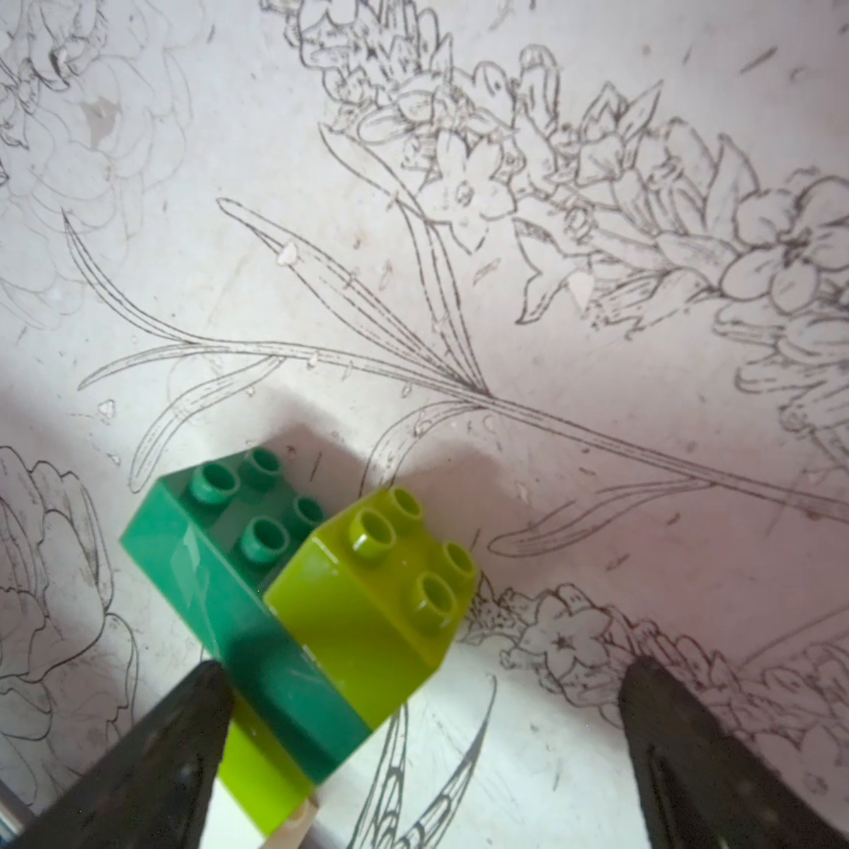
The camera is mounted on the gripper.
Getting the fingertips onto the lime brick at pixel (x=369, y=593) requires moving 11 mm to the left, 23 mm up and 0 mm forward.
